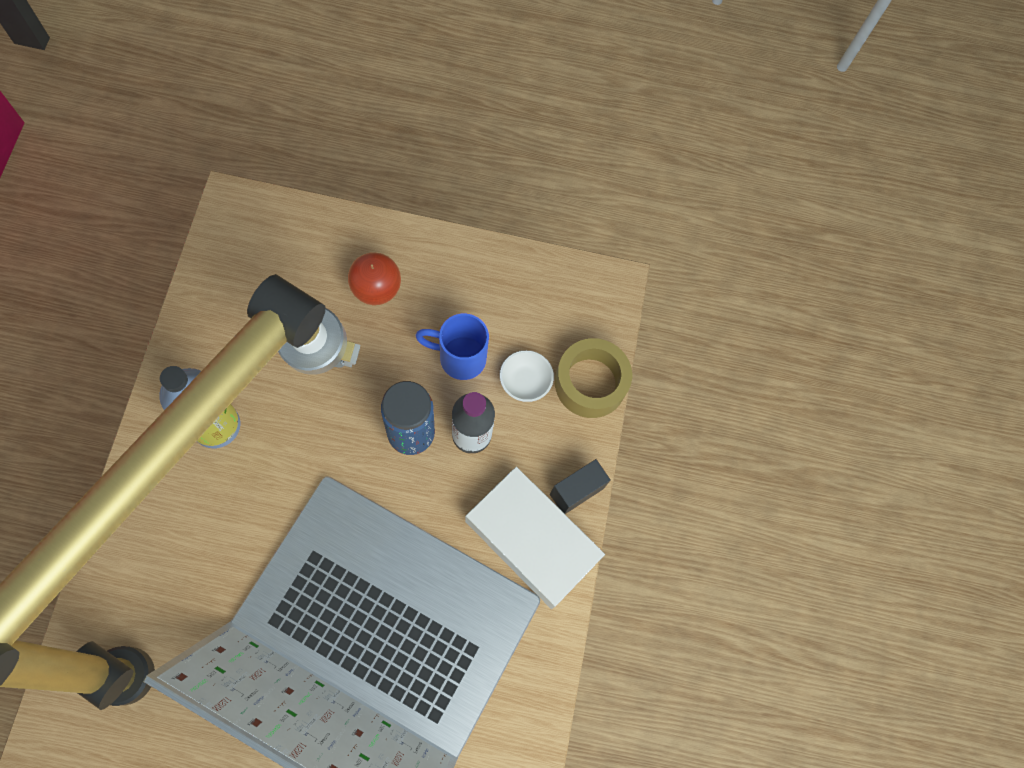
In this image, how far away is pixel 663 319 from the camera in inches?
84.78

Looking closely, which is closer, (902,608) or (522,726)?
(522,726)

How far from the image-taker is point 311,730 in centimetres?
106.0

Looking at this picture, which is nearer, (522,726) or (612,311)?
(522,726)

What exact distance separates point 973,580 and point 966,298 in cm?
68.6

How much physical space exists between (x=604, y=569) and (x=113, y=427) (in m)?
1.12

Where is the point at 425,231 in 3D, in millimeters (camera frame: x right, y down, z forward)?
(-136, -239, 1421)

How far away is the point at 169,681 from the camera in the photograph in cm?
100.8

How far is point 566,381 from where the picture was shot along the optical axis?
130.8 centimetres

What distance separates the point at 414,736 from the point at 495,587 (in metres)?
0.22

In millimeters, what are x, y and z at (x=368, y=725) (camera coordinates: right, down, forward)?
(-180, 428, 1137)

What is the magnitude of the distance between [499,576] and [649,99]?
60.16 inches

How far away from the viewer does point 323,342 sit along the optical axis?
42.03 inches

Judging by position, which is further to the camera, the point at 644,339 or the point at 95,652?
the point at 644,339

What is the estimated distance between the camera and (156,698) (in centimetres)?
118.6

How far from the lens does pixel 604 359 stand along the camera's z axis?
1.35 metres

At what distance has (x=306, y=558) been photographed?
4.074 feet
